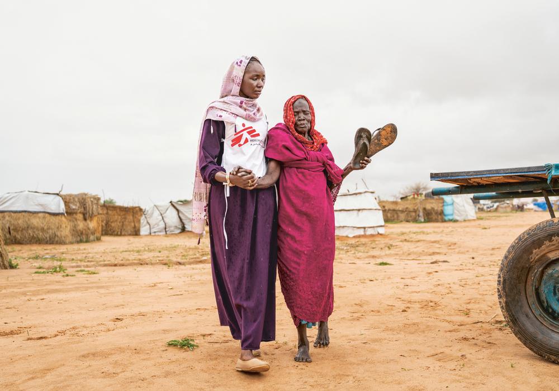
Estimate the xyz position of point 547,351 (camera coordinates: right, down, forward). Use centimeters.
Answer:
(151, 87, 248)

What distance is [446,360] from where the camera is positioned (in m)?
2.63

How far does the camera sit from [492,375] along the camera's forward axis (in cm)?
236

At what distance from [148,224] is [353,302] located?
2092 centimetres

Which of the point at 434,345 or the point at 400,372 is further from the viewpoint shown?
the point at 434,345

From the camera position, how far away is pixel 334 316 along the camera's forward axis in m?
4.06

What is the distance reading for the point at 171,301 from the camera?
493 cm

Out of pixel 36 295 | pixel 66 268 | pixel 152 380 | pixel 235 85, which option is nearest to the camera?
pixel 152 380

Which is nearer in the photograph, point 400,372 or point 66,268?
point 400,372

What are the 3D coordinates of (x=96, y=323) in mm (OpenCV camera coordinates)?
(-1589, 1109, 3834)

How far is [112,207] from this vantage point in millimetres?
23594

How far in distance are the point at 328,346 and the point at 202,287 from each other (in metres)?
3.13

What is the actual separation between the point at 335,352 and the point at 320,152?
133cm

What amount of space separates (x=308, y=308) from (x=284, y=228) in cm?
52

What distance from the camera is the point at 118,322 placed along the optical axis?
12.7ft

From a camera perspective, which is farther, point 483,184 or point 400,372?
point 483,184

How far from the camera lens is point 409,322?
3.70 metres

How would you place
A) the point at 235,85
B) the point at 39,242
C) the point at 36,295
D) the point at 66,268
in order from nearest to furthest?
the point at 235,85 < the point at 36,295 < the point at 66,268 < the point at 39,242

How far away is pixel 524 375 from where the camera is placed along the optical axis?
233 centimetres

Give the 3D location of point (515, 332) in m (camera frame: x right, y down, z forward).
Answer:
(1.39, 0.81, 2.61)

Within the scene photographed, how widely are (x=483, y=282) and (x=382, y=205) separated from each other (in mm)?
27176

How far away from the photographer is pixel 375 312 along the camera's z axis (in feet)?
13.6

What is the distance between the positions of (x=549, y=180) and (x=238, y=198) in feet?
6.00
